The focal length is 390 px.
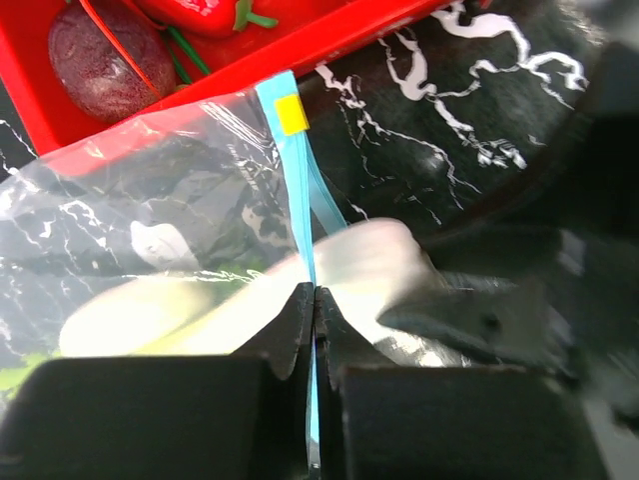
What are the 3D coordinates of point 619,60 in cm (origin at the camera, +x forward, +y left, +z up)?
(7.6, -5.9, 3.6)

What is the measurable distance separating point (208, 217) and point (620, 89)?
0.745ft

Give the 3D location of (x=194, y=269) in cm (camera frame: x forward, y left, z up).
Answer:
(25.9, 8.4, -1.7)

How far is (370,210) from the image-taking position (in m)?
0.247

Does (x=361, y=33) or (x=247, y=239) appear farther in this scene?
(x=247, y=239)

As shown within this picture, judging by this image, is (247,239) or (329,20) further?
(247,239)

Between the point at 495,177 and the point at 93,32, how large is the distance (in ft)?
0.734

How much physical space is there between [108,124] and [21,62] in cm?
4.5

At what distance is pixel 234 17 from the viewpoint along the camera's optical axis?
0.213 meters

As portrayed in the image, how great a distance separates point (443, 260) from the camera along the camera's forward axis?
16.6 cm

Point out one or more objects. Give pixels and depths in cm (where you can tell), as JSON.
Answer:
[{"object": "teal zipper", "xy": [301, 191]}, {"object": "red basket", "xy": [329, 41], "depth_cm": 15.6}]

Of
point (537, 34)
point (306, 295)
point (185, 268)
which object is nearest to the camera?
point (306, 295)

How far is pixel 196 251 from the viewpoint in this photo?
10.26 inches

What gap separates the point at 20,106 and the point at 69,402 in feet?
0.720

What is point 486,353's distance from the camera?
0.331 ft

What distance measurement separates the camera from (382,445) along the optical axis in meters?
0.032

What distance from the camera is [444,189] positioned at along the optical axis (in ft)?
0.771

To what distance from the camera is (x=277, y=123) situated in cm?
15.5
